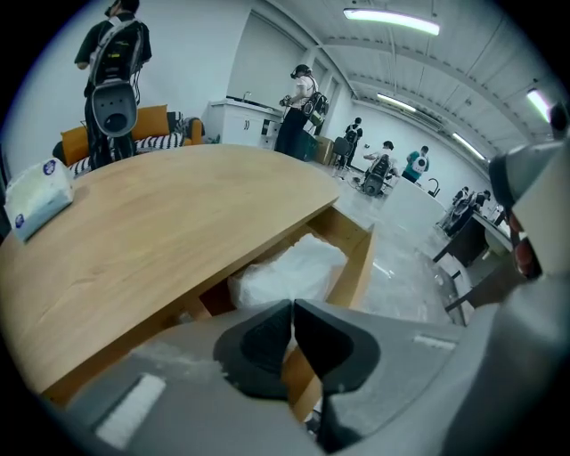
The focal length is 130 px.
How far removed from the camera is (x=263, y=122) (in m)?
1.51

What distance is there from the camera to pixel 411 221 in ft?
4.62

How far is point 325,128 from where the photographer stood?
326.8 cm

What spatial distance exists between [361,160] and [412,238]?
3833 millimetres

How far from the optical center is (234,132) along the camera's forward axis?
134.2cm

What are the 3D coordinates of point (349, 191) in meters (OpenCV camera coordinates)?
(0.930, -0.597, 1.892)

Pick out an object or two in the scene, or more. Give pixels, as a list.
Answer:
- drawer [354, 264]
- tissue pack [36, 199]

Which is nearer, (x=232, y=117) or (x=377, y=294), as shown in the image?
(x=377, y=294)

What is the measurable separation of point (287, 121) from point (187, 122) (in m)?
1.18

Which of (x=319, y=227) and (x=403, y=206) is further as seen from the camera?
(x=403, y=206)

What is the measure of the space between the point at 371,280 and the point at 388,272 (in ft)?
0.73

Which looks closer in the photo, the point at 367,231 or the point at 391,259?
the point at 367,231

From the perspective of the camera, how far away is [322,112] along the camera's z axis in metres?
1.32

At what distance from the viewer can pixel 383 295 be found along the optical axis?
0.66 m

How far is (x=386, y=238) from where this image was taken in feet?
3.75

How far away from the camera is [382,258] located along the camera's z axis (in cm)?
90.0

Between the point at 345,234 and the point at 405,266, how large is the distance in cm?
108.0

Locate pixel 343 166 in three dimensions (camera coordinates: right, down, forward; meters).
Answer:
(1.446, -1.685, 3.186)
